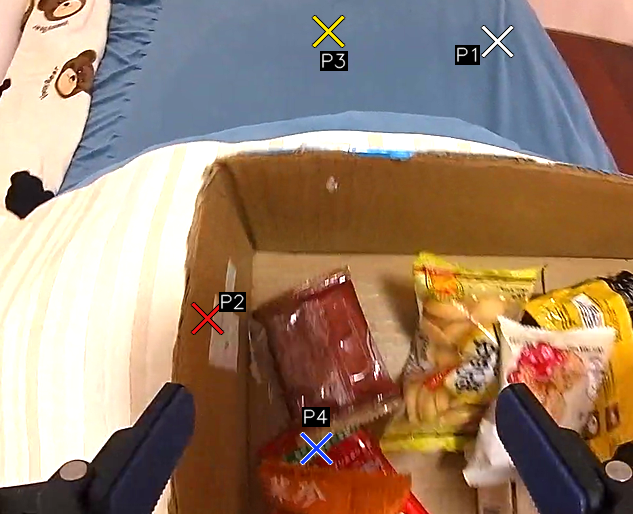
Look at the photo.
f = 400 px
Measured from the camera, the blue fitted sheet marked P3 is 853 mm away.
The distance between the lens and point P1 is 774 mm.
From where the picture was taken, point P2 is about 166 mm away.
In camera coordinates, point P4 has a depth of 209 mm.
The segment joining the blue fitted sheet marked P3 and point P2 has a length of 892 mm.
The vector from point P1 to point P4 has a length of 934 mm.
